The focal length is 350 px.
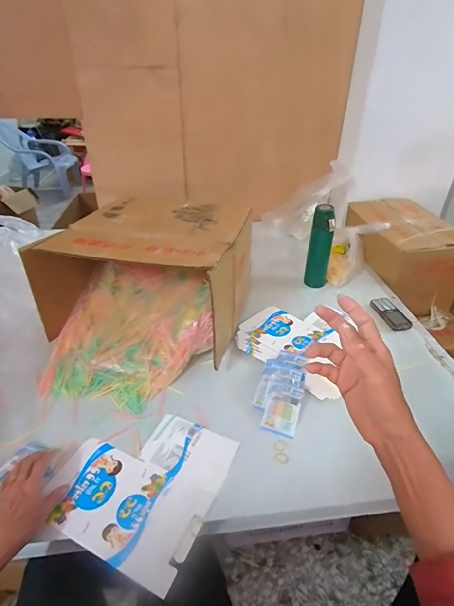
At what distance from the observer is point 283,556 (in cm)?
105.7

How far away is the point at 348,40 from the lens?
1.21 meters

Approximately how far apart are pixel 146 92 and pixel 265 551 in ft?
5.08

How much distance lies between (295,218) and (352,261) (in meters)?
0.32

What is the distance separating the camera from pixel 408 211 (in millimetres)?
1180

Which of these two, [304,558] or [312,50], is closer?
[304,558]

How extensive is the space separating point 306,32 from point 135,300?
3.718 feet

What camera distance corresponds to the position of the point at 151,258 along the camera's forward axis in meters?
0.69

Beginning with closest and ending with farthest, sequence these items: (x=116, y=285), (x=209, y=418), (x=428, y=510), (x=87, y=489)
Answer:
1. (x=428, y=510)
2. (x=87, y=489)
3. (x=209, y=418)
4. (x=116, y=285)

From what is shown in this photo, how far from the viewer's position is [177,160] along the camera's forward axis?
128.7cm

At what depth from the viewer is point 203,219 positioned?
801mm

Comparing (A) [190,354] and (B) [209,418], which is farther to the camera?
(A) [190,354]

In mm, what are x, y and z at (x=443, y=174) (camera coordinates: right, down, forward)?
(836, -499, 1307)

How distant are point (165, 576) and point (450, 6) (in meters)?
1.57

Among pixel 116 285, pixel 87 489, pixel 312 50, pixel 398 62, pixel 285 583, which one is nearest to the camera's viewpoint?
pixel 87 489

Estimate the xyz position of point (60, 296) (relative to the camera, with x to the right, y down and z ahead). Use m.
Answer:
(-0.377, -0.015, 0.790)

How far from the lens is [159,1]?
1110 mm

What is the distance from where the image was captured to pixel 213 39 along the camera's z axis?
1.16 meters

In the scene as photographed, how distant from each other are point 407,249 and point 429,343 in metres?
0.31

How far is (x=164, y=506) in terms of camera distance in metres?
0.56

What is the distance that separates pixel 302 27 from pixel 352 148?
452 millimetres

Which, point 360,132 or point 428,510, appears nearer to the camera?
point 428,510

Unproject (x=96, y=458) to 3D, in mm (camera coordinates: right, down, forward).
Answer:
(-228, 271, 620)
